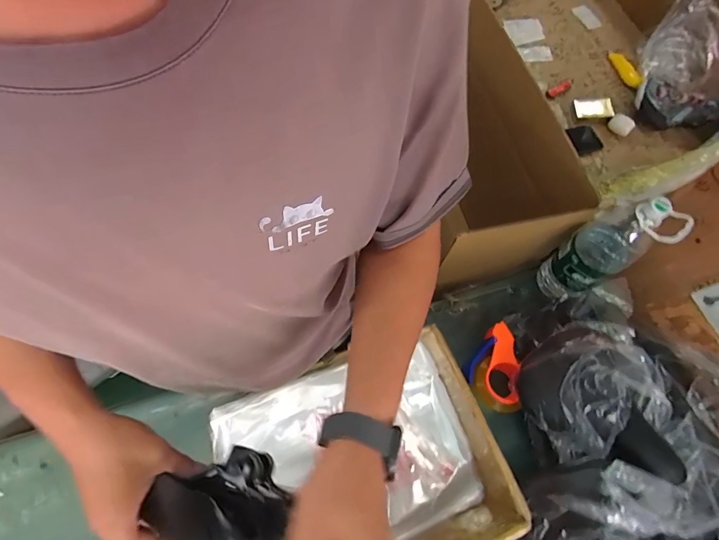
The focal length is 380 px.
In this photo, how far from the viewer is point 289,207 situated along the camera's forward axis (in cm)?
22.7

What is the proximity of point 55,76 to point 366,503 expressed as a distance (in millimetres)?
300

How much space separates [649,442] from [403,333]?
0.440 m

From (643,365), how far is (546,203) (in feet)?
1.241

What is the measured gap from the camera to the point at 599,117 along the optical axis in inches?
35.57

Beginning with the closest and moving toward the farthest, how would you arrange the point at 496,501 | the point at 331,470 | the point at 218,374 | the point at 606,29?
the point at 331,470 < the point at 218,374 < the point at 496,501 < the point at 606,29

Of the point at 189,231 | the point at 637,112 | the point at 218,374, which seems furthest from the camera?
the point at 637,112

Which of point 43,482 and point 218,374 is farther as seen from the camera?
point 43,482

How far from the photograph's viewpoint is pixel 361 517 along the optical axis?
0.859ft

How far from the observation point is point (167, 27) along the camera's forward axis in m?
0.145

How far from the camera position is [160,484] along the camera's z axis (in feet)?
1.199

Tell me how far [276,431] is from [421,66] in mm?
630

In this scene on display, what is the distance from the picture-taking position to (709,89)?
946 mm

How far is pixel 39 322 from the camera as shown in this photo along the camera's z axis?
240mm

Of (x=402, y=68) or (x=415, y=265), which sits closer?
(x=402, y=68)

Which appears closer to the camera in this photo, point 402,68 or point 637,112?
point 402,68

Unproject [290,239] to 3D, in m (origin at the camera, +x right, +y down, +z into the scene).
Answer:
(-0.046, -0.020, 0.246)

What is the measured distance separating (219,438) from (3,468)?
1.405ft

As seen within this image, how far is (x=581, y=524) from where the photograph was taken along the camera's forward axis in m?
0.507

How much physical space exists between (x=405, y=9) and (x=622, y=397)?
55.5cm

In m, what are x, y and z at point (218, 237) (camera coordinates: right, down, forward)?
(-0.082, -0.019, 0.217)

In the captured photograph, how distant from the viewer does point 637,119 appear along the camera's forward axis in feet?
2.861

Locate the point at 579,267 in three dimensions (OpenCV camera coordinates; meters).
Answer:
(0.409, -0.004, 0.698)
